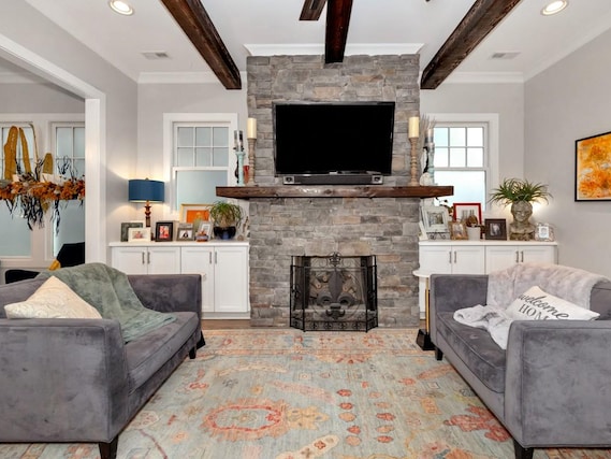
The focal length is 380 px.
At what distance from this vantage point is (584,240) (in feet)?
11.6

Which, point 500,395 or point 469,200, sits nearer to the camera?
point 500,395

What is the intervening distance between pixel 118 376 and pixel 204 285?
2295 millimetres

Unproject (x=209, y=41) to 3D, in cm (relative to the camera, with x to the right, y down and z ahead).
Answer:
(-80, -157, 315)

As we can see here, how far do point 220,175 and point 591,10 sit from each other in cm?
387

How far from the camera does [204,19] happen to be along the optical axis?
9.65 feet

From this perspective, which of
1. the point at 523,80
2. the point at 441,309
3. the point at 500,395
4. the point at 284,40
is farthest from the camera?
the point at 523,80

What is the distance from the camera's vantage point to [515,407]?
64.3 inches

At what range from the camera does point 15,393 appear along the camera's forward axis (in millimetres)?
1659

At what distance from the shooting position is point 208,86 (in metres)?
4.48

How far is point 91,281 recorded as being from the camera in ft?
7.96

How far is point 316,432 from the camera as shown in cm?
194

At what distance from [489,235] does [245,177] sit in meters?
2.78

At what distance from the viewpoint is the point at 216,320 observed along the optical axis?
4.06 metres

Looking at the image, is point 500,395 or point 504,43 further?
point 504,43

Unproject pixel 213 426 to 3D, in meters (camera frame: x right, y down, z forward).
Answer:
(-0.49, 1.05, 2.01)

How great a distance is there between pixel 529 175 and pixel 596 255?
128cm

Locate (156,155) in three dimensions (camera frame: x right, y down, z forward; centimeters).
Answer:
(-180, -89, 454)

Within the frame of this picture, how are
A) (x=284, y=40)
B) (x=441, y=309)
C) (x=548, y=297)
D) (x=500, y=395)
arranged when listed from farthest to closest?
(x=284, y=40) → (x=441, y=309) → (x=548, y=297) → (x=500, y=395)

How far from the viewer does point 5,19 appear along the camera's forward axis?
8.48 ft

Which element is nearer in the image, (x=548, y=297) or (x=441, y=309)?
(x=548, y=297)

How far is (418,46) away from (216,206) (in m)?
2.66

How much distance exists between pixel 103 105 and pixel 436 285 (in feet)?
11.7
